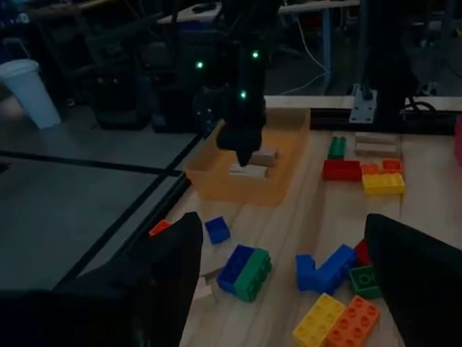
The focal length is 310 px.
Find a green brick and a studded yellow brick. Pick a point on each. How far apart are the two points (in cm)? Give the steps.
Green brick: pixel (365, 285), depth ~ 37.7 cm
Studded yellow brick: pixel (311, 332), depth ~ 34.1 cm
Gap across the image ~ 8.1 cm
Depth gap = 37.7 - 34.1 = 3.6 cm
Distance = sqrt(gap across the image**2 + depth gap**2) = sqrt(8.1**2 + 3.6**2) = 8.9 cm
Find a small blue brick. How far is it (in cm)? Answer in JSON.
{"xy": [217, 227], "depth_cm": 48.6}
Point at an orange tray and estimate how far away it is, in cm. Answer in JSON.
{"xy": [218, 186], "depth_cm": 55.5}
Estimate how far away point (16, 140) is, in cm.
302.7
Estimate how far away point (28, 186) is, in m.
2.32
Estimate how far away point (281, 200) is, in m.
0.55
